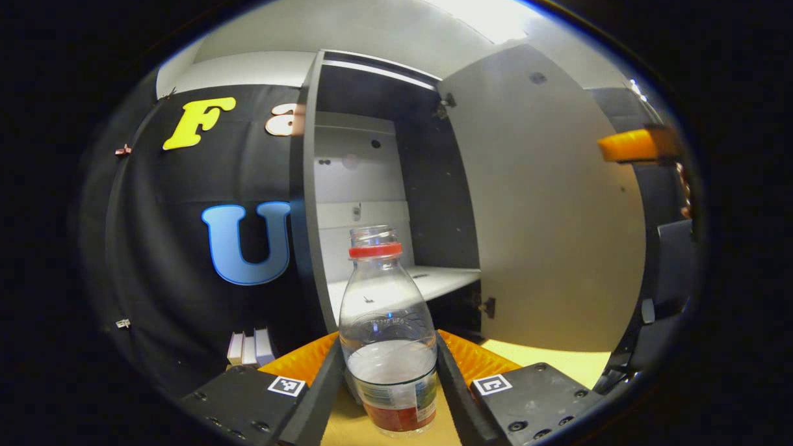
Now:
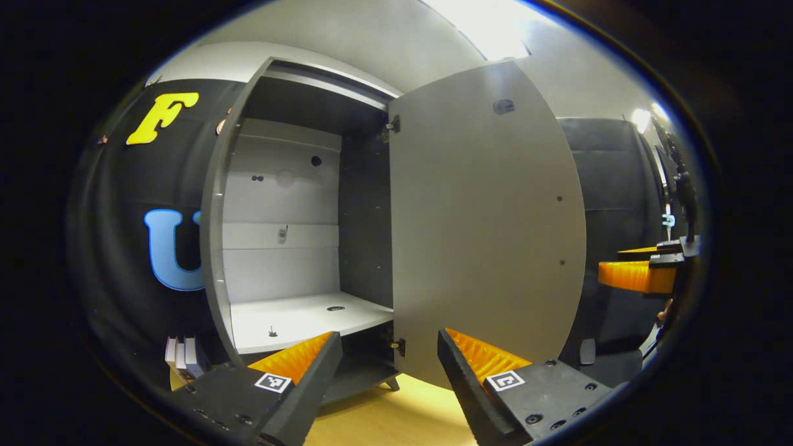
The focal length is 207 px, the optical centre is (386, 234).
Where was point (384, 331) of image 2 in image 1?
[469, 296]
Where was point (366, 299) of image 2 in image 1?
[444, 266]
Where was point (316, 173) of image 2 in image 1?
[378, 155]
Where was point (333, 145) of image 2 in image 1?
[388, 129]
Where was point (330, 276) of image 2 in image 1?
[405, 249]
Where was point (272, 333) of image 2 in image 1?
[368, 301]
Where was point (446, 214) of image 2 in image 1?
[517, 167]
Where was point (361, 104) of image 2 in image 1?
[413, 86]
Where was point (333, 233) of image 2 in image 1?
[403, 208]
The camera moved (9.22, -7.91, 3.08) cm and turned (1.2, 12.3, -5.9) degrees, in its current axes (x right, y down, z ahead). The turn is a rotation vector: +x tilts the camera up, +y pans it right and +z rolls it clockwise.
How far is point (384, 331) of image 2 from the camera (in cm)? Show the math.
Match in image 1: (469, 296)
Lens distortion: too large to triangulate
Depth ≈ 49.2 cm
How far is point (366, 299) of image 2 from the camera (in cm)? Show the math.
Match in image 1: (444, 266)
Lens distortion: too large to triangulate
Depth ≈ 56.4 cm
